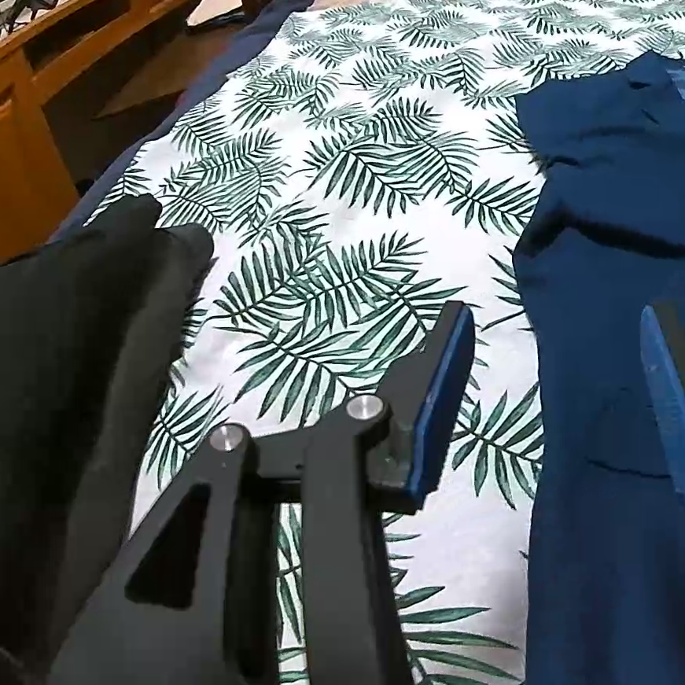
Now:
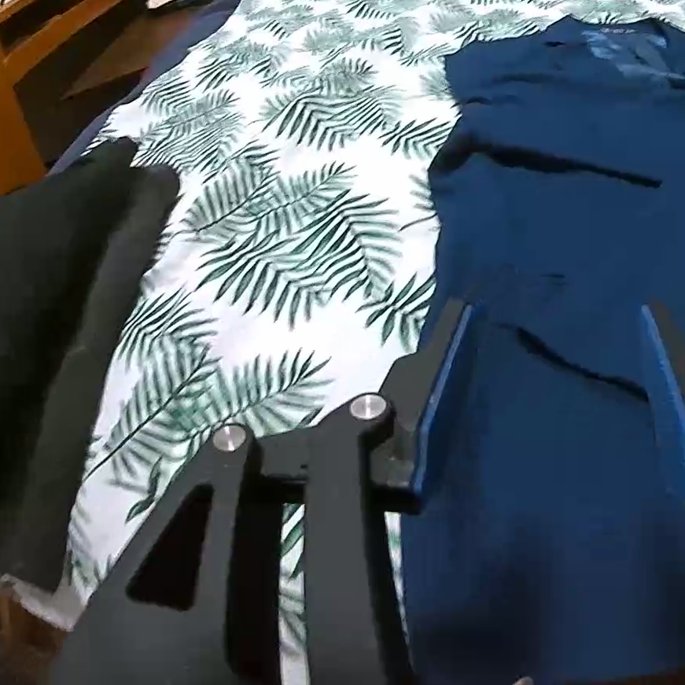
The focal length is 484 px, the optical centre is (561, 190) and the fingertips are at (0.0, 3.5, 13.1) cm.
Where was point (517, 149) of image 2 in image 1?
[615, 228]
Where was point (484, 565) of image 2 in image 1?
out of view
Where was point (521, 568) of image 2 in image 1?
out of view
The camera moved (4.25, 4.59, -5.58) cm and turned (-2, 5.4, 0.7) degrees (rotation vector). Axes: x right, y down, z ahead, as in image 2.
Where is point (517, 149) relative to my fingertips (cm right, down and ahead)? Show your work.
Match in image 1: (615, 228)
Lens distortion: small
Corrected for the turn = (615, 228) rotated by (2, -5.4, -0.7) degrees = (569, 210)
Shift in y = 210 - 149 = 61 px
Pixels from centre = 210 - 190 = 20 px
Depth = (focal length * move down - pixels from centre * move ahead) / shift = (484 * 4.59 - 20 * (-5.58)) / 61 = (2221.56 - (-111.6)) / 61 = 2333.16 / 61 = 38.2 cm
Right of the camera = (x - centre x) * depth / focal length = (517 - 561) * 38.2 / 484 = -3.5 cm
Down from the camera = (y - centre y) * depth / focal length = (149 - 190) * 38.2 / 484 = -3.2 cm
From the fingertips = (right, down, depth) - fingertips = (-3.5, -3.2, 38.2) - (0.0, 3.5, 13.1) = (-3.5, -6.7, 25.1) cm
Is that point where the fingertips would close? no
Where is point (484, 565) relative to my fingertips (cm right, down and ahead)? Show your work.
Match in image 1: out of view, so can't triangulate
Estimated depth ~ 13.7 cm
Right of the camera ~ -2.9 cm
Down from the camera ~ 13.8 cm
From the fingertips = (right, down, depth) - fingertips = (-2.9, 13.8, 13.7) - (0.0, 3.5, 13.1) = (-2.9, 10.3, 0.6) cm
Is that point where the fingertips would close? no
